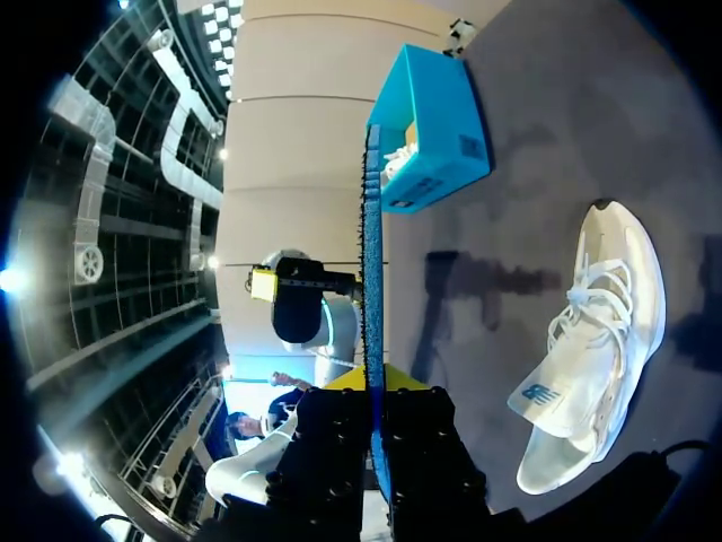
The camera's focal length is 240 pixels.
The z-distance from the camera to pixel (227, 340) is 5.6 feet.
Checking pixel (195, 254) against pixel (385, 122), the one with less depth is pixel (385, 122).
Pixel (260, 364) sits 6.0 feet from the camera.
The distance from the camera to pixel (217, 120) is 14.0 feet.
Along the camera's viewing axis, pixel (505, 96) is 0.9 feet out.
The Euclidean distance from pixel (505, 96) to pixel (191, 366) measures 23.7 feet.
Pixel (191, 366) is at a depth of 14.9 feet.
